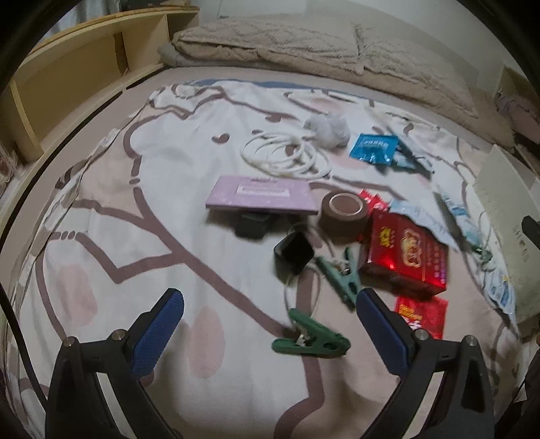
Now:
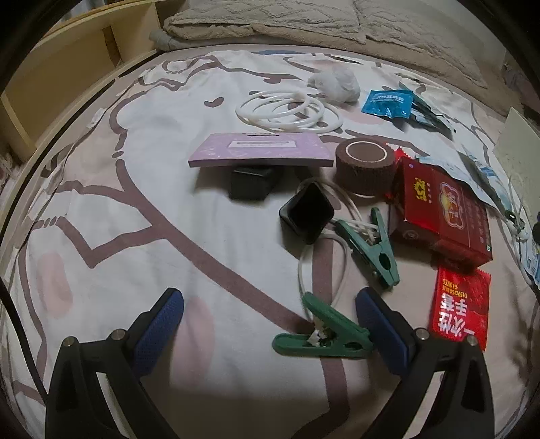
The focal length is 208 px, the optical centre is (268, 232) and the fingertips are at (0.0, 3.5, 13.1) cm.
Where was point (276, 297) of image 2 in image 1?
[269, 313]
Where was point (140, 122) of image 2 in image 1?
[153, 150]
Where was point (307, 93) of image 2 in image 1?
[303, 135]
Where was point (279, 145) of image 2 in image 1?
[277, 194]
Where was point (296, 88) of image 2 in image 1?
[294, 129]
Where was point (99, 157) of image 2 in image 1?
[114, 180]
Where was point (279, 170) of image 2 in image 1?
[275, 215]
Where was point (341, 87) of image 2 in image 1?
[333, 134]
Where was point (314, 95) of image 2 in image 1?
[309, 137]
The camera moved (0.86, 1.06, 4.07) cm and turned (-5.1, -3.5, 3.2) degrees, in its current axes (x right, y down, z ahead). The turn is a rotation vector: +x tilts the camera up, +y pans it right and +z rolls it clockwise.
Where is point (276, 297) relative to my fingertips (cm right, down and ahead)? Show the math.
Same point in image 1: (269, 313)
Lens distortion: small
Without the rotation = (269, 313) rotated by (5.1, 3.5, -3.2) degrees = (285, 292)
Disparity in x = 285 - 276 = 9 px, too small to triangulate
Depth ≈ 10.3 cm
Right of the camera = (x - centre x) × depth / focal length = (276 - 268) × 10.3 / 208 = 0.4 cm
Down from the camera = (y - centre y) × depth / focal length = (297 - 232) × 10.3 / 208 = 3.2 cm
From the fingertips = (right, down, depth) - fingertips = (0.4, 3.2, 10.3) - (0.0, 3.5, 13.1) = (0.4, -0.3, -2.8) cm
Would the fingertips close on that exact spot? maybe
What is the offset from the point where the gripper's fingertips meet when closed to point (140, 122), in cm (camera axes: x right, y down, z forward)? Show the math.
Same point in image 1: (153, 150)
Lens distortion: too large to triangulate
Depth ≈ 18.9 cm
Right of the camera ≈ -15.3 cm
Down from the camera ≈ -13.1 cm
From the fingertips = (right, down, depth) - fingertips = (-15.3, -13.1, 18.9) - (0.0, 3.5, 13.1) = (-15.3, -16.6, 5.8) cm
Would the fingertips close on that exact spot? no
